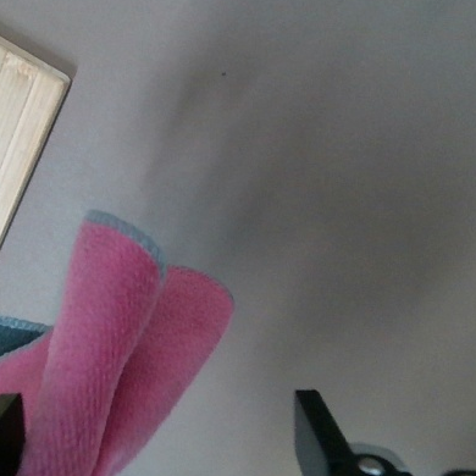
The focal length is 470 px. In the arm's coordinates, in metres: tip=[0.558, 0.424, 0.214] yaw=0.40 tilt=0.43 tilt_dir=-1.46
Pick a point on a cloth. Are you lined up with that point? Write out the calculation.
Cloth: pixel (100, 377)
Where the gripper would land: (211, 163)
Error right in the picture ≈ -0.018 m
Error up in the picture ≈ 0.013 m (as if seen from straight overhead; perspective puts the point's pixel below the landing spot)
Picture right, in the arm's axes = (cos(yaw), sin(yaw)) = (cos(0.40), sin(0.40)) = (0.921, 0.389)
Picture up, in the arm's axes = (-sin(yaw), cos(yaw)) = (-0.389, 0.921)
Move = error right * picture right + error up * picture up = -0.018 * (0.921, 0.389) + 0.013 * (-0.389, 0.921) = (-0.022, 0.005) m
Goal = tip + move = (0.558, 0.424) + (-0.022, 0.005) = (0.536, 0.429) m
Length of the move = sqrt((-0.022)^2 + 0.005^2) = 0.023 m
Lined up (within 0.02 m)? 0.023 >= 0.02, so no
